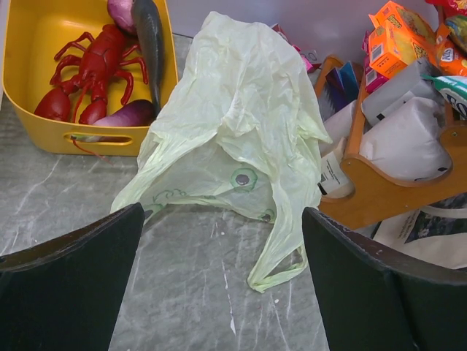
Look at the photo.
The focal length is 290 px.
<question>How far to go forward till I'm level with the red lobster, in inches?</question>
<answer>Roughly 13.2 in.</answer>
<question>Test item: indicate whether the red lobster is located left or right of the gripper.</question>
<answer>The answer is left.</answer>
